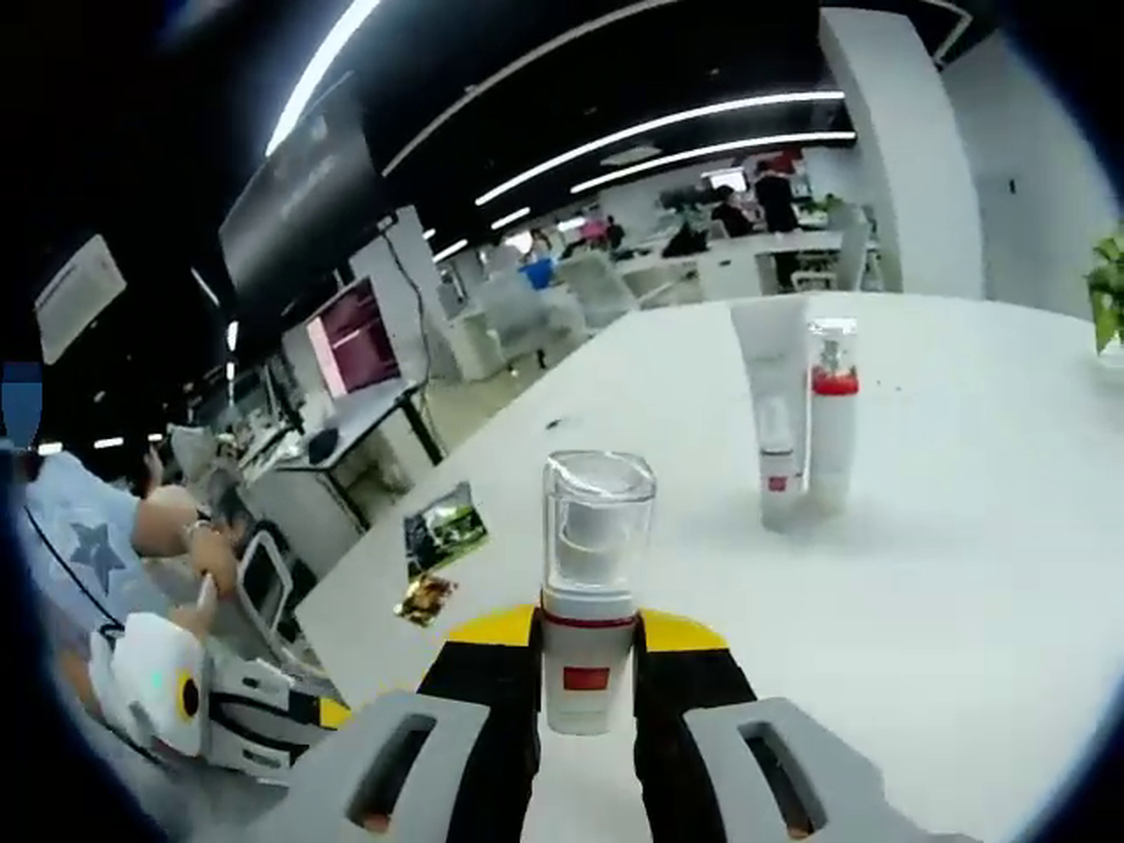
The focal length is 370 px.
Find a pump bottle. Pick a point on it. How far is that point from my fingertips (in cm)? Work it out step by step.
Where the fingertips would meet: at (615, 592), depth ≈ 12.8 cm
Pump bottle: at (592, 589), depth ≈ 8.9 cm
Forward = object depth - fingertip depth = 8.9 - 12.8 = -3.9 cm
Right of the fingertips ≈ -0.9 cm
Down from the fingertips ≈ -1.8 cm
Distance = √(forward² + right² + down²) = √((-3.9)² + (-0.9)² + (-1.8)²) = 4.4 cm
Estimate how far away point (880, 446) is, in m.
0.313
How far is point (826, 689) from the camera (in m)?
0.160
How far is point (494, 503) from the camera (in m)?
0.471
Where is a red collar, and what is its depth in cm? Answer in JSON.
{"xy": [835, 383], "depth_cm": 22.1}
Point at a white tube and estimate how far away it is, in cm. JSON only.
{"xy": [768, 431], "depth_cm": 25.4}
